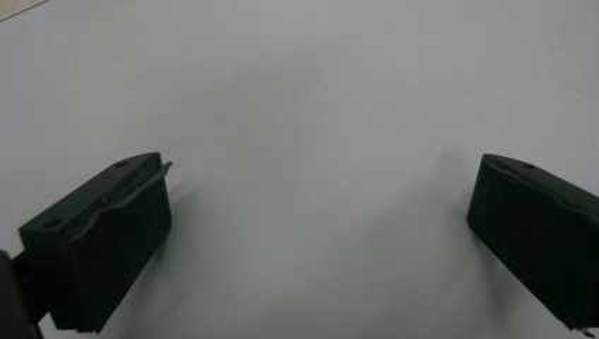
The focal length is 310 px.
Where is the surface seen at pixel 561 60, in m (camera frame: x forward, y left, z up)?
(0.122, -0.106, 0.044)

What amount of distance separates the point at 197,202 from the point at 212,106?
3.6cm

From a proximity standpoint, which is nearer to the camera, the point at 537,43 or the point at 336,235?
the point at 336,235

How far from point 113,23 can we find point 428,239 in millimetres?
146

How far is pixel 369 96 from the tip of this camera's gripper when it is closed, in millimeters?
37

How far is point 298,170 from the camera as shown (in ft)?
0.334

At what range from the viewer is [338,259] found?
9.1cm

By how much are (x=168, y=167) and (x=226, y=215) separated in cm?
2.5

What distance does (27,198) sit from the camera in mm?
96

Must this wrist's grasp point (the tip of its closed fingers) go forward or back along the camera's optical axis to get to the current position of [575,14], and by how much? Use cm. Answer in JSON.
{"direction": "forward", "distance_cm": 2.0}

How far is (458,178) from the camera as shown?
10.1cm

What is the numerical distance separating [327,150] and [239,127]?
3.2cm

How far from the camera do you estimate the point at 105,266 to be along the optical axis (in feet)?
0.203

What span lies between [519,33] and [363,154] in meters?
0.091

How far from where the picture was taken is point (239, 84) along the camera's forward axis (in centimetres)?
11.4

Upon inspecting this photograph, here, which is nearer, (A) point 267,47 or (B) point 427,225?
(B) point 427,225

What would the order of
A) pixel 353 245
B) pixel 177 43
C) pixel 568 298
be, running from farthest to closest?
pixel 177 43, pixel 353 245, pixel 568 298

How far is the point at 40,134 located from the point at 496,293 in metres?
0.155

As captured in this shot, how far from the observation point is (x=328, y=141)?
0.347 ft

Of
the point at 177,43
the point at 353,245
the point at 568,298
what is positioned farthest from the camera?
the point at 177,43

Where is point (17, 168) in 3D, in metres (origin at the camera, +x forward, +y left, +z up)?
(0.099, 0.092, 0.000)

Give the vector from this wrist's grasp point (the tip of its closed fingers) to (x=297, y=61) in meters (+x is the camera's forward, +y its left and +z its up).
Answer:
(0.007, 0.011, 0.048)

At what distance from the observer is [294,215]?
0.314ft

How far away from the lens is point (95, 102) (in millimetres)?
110

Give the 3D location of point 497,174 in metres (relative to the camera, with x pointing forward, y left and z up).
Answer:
(0.075, -0.050, -0.001)

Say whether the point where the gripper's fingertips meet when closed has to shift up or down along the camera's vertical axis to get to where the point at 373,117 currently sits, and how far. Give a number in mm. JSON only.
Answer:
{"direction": "up", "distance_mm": 25}

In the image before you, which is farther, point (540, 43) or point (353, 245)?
point (540, 43)
